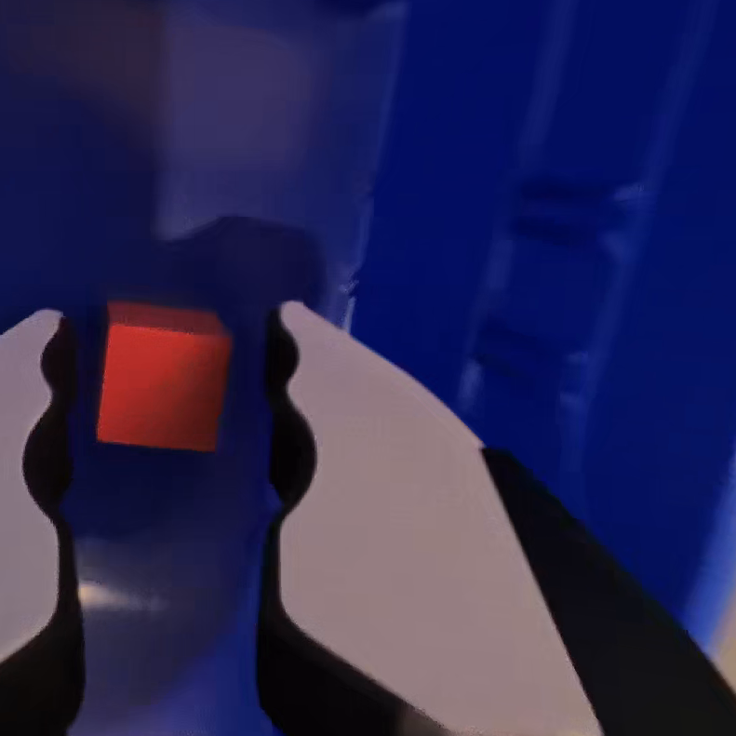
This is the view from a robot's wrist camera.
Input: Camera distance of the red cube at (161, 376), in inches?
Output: 5.8 in
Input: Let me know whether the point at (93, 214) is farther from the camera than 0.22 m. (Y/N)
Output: N
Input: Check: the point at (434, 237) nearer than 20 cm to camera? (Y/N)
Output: Y
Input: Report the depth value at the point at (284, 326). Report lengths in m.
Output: 0.121 m
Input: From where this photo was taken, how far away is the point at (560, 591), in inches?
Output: 3.3 in
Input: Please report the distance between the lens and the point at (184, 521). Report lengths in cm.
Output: 18.6 cm
